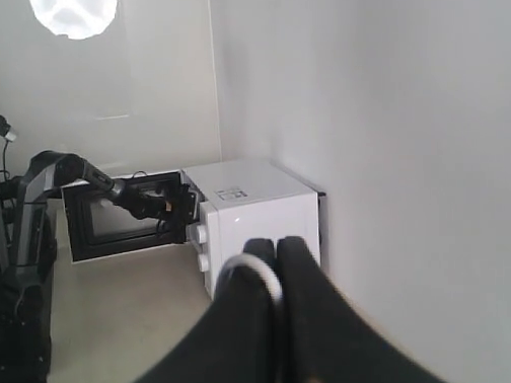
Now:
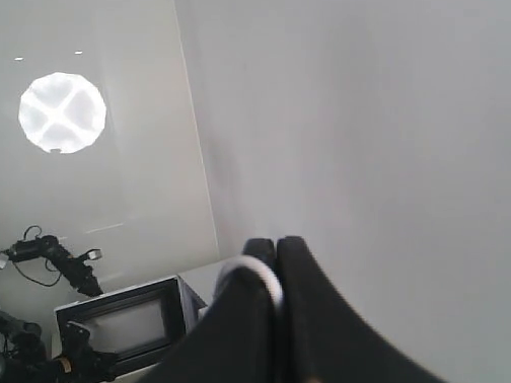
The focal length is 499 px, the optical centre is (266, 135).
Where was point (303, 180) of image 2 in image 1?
[314, 90]
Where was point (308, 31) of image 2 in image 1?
out of view
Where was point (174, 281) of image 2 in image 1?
[178, 174]
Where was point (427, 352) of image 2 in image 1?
[414, 261]
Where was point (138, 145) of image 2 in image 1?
[148, 38]
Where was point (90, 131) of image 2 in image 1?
[100, 19]
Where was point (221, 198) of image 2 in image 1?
[228, 101]
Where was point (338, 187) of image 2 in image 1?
[349, 100]
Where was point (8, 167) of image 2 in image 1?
[17, 46]
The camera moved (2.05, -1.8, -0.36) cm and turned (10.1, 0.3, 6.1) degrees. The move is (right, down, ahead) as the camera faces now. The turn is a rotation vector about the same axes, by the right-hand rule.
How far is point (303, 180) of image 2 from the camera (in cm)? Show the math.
In image 1: (314, 90)
Lens distortion: small
With the camera's turn undone = (314, 90) rotated by (-10.1, -0.3, -6.1) degrees = (311, 173)
Parallax in x = 311 - 303 = 8 px, too small to triangulate
Estimated depth ≈ 126.7 cm
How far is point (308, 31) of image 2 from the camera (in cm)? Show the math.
In image 1: out of view, so can't triangulate
Estimated depth ≈ 109.0 cm
